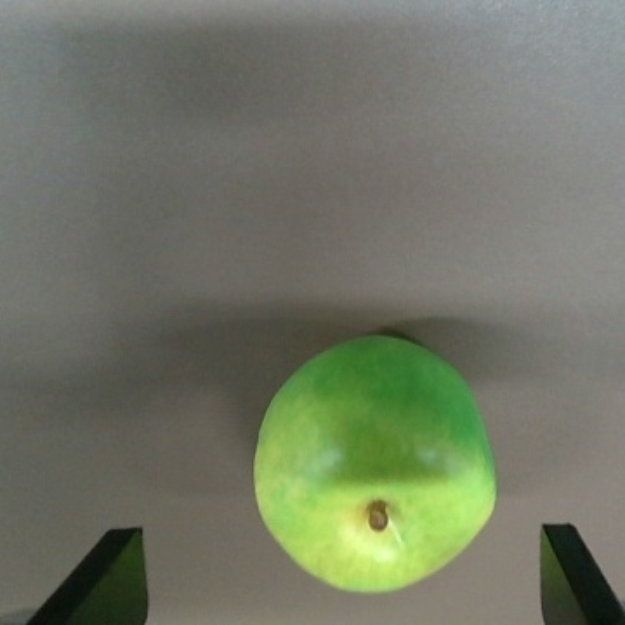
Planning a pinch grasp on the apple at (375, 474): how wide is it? Around 8.2 centimetres.
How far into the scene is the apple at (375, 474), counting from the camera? Around 20.0 centimetres.
